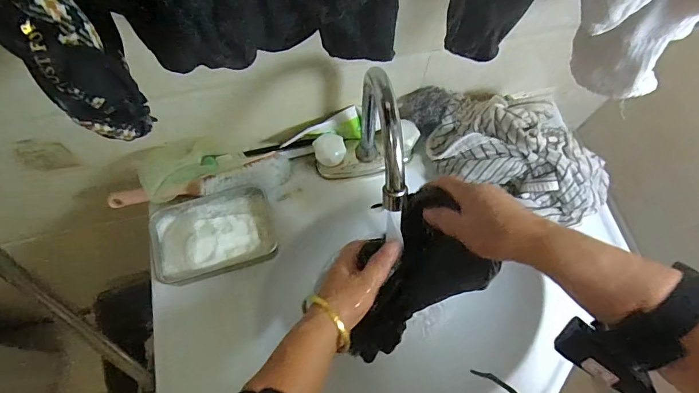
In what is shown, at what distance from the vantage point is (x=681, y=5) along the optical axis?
251mm

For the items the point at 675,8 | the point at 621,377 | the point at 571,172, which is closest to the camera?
the point at 675,8

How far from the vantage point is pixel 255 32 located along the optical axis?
27.0 centimetres

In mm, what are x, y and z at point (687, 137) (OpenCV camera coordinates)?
(495, -87, 609)

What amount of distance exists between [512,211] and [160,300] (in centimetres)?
41.2

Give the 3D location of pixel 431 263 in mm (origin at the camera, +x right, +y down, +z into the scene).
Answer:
(86, 71, 437)

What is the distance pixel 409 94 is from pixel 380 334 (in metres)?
0.305

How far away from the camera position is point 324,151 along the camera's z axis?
1.790 feet

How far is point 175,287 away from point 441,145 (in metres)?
0.389

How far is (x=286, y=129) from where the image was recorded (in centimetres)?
56.8

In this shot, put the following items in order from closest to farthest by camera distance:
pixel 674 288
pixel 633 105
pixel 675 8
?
1. pixel 675 8
2. pixel 674 288
3. pixel 633 105

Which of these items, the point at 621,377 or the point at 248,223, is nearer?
the point at 621,377

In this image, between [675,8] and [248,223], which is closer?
[675,8]

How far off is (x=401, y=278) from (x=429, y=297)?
3.5 centimetres

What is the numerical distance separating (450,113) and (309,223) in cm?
24.6

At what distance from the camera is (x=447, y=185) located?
401 millimetres

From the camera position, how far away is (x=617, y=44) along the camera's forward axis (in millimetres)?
285

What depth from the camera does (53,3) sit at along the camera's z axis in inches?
6.70

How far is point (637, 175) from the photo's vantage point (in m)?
0.719

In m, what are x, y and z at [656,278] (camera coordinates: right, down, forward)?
(0.210, 0.056, 0.283)

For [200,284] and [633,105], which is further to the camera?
[633,105]

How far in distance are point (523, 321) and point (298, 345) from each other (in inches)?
12.13

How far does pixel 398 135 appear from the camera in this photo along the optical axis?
354mm
